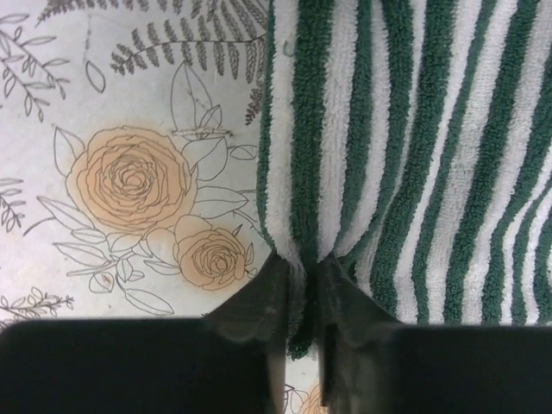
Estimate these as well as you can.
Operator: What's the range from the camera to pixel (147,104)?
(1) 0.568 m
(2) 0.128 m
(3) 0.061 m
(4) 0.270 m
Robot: 2
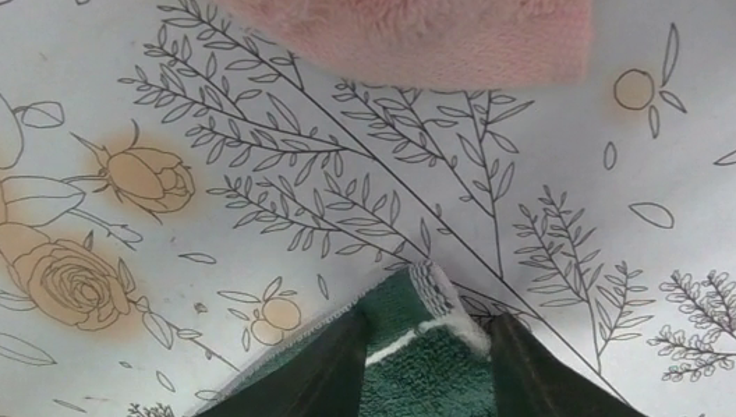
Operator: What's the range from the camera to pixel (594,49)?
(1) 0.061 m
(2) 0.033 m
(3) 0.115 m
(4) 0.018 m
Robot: 3
